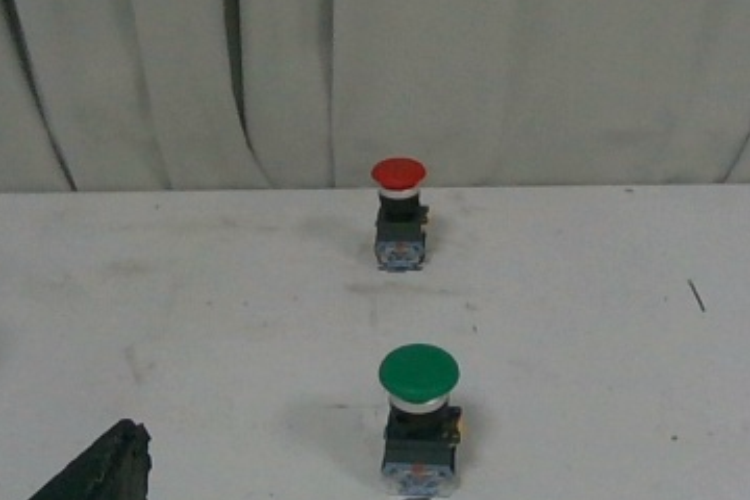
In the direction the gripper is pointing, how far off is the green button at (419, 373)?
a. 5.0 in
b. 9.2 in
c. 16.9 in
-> b.
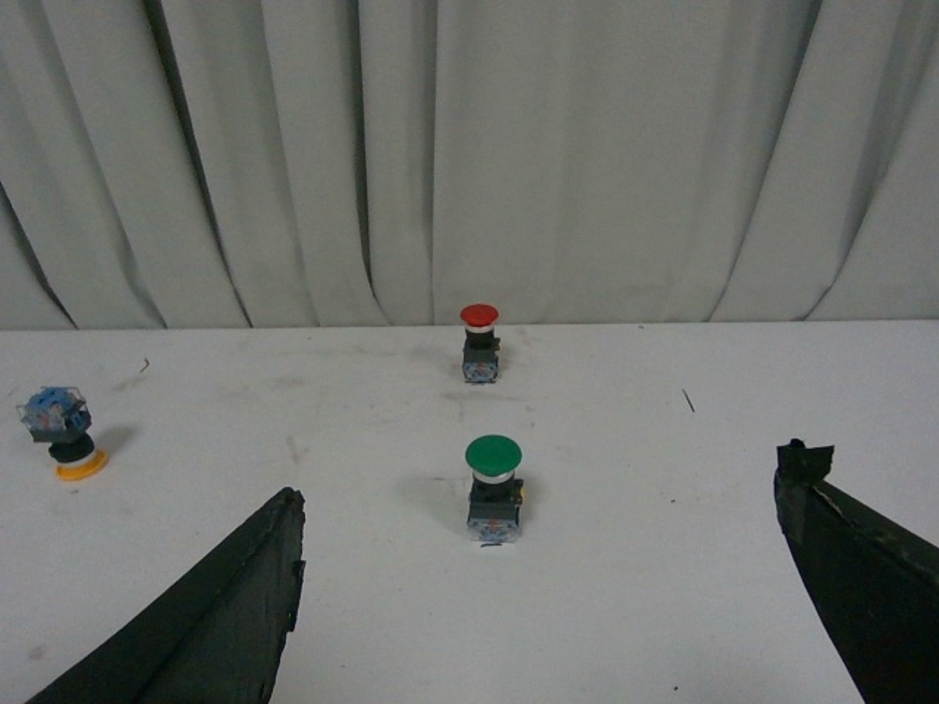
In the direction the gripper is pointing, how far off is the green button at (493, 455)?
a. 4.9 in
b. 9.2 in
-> b.
